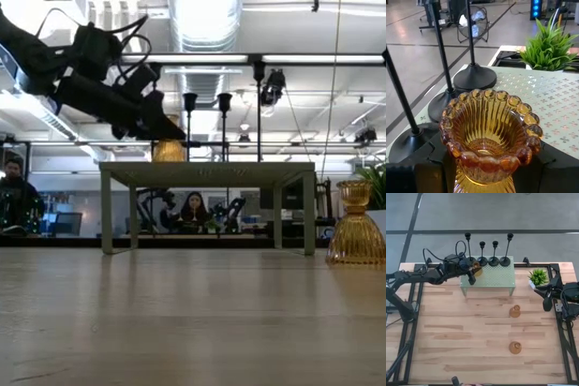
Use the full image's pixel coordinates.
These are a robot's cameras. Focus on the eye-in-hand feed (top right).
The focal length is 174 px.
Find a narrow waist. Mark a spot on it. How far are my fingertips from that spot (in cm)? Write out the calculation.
Where the fingertips would meet: at (481, 128), depth: about 11.0 cm
Narrow waist: at (485, 174), depth: about 7.0 cm
Forward = object depth - fingertip depth = 7.0 - 11.0 = -4.0 cm
Right of the fingertips: about -0.2 cm
Down from the fingertips: about 1.2 cm
Distance = sqrt(forward^2 + right^2 + down^2) = sqrt((-4.0)^2 + (-0.2)^2 + 1.2^2) = 4.2 cm
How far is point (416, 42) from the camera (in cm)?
346.3
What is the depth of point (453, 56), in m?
2.85
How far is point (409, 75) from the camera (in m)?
2.50
